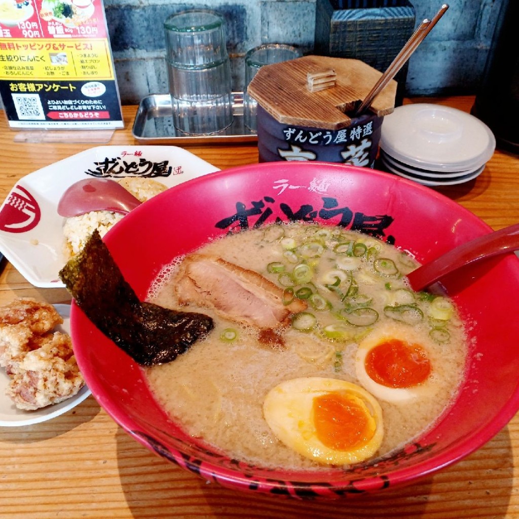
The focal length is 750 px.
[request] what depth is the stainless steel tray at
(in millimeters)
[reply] about 712 millimeters
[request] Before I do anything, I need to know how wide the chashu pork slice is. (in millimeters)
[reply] about 34 millimeters
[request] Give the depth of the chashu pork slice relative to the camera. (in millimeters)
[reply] about 493 millimeters
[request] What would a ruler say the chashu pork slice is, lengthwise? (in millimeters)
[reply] about 83 millimeters
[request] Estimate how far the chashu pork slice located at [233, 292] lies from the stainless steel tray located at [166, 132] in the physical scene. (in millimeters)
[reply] about 270 millimeters
